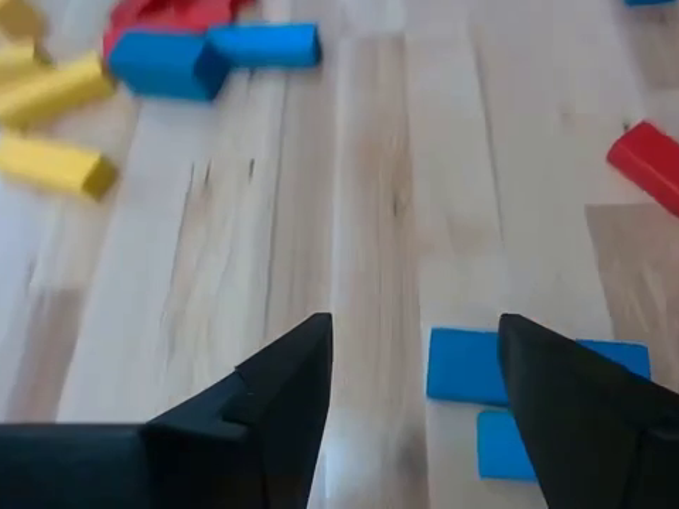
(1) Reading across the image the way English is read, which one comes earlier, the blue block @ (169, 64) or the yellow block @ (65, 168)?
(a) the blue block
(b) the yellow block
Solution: b
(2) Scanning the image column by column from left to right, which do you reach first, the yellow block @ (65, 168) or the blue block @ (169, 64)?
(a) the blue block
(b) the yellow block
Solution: b
